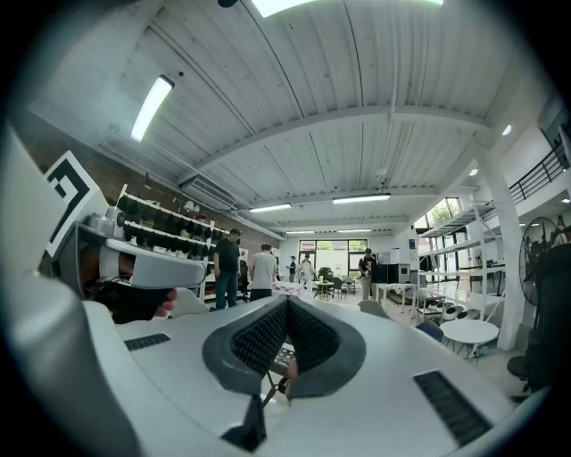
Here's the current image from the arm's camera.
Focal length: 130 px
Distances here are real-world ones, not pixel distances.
Measure how far pixel (x=188, y=220) and pixel (x=289, y=253) are from each other.
3.66 metres
Give me the range from the camera to pixel (x=289, y=253).
5.20 metres
How far from the camera would you say pixel (x=188, y=220) is?
2.47 metres
Range to pixel (x=409, y=187)?
2.38 metres
Pixel (x=187, y=161) — depth?
2.25 metres
What distance is pixel (x=388, y=237) from the camera at?
4.74 metres
What's the depth to pixel (x=222, y=194)?
3.18 metres
